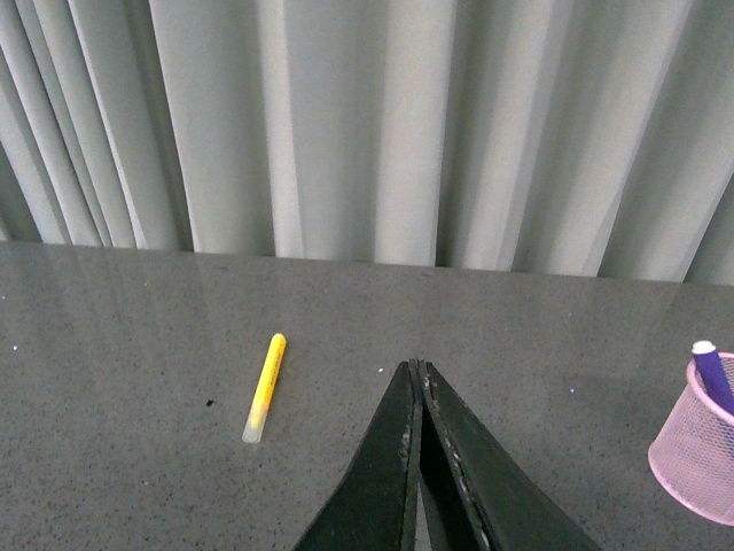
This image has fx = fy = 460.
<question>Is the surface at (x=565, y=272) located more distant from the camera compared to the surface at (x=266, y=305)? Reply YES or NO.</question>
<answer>YES</answer>
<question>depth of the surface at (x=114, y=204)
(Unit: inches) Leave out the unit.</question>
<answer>25.7</answer>
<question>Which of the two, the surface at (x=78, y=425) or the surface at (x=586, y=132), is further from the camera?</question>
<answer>surface at (x=586, y=132)</answer>
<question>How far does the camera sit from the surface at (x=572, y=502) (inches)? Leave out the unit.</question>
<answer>13.9</answer>
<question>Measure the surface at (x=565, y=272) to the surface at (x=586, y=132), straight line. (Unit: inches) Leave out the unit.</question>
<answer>7.8</answer>
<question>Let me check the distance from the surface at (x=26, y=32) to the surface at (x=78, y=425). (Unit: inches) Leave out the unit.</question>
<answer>17.8</answer>
